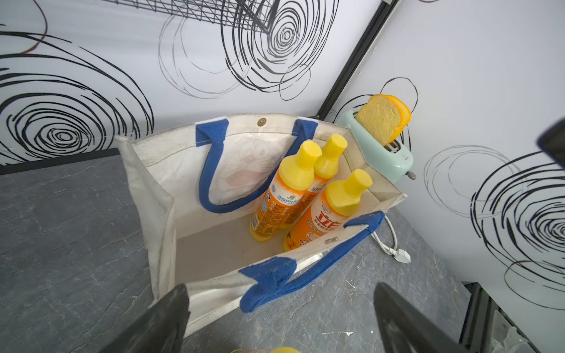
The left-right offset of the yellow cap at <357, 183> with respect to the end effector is four inches to the right.
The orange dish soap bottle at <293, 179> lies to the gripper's right.
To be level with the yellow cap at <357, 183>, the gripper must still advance six inches.
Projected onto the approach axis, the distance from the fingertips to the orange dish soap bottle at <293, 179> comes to seven inches.
